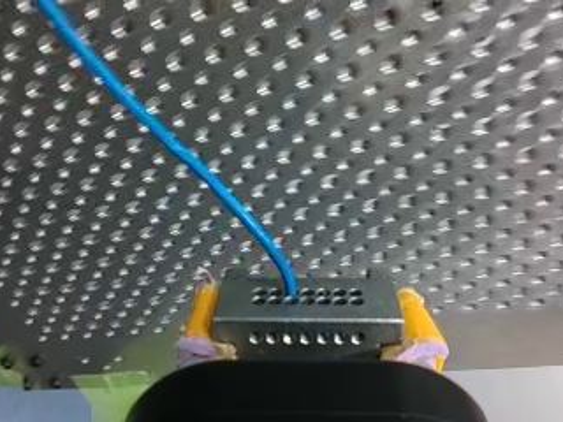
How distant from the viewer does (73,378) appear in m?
0.452

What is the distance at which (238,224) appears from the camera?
0.323 meters

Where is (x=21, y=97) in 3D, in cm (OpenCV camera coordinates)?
(-13.5, -5.9, 28.5)

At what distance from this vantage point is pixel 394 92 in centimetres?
25.3

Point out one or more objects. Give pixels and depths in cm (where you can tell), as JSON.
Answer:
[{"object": "dark connector", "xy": [305, 305], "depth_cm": 11.7}, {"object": "blue cable", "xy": [164, 139]}, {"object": "table", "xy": [470, 132], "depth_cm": 26.1}]

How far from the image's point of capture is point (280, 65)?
0.255m

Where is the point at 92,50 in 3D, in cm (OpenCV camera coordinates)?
(-9.1, -7.7, 26.2)

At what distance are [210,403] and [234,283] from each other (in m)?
0.050

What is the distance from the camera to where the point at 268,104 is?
10.51 inches

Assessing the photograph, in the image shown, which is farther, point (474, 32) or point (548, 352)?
point (548, 352)

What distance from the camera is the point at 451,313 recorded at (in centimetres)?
34.1

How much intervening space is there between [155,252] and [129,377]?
0.154 meters

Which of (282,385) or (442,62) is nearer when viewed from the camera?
(282,385)

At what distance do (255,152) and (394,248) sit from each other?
0.102 m

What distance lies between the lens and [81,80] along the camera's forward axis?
0.898 ft

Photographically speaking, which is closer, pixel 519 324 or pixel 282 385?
pixel 282 385

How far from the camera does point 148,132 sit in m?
0.287

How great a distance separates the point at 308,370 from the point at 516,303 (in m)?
0.286
